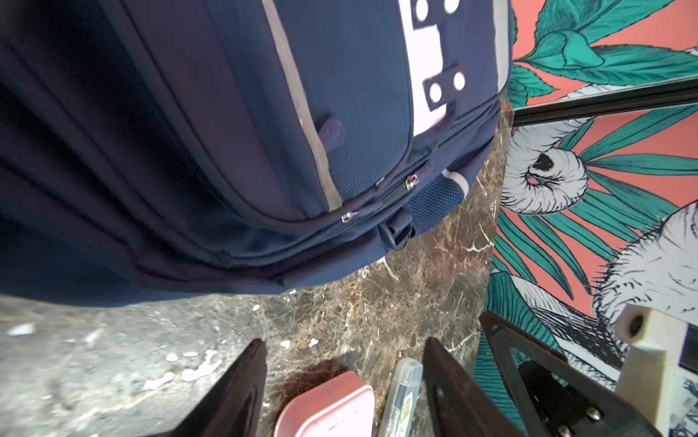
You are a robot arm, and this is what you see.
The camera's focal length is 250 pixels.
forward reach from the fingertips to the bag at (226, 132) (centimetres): 3.9
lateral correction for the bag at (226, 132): left
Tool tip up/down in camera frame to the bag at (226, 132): up
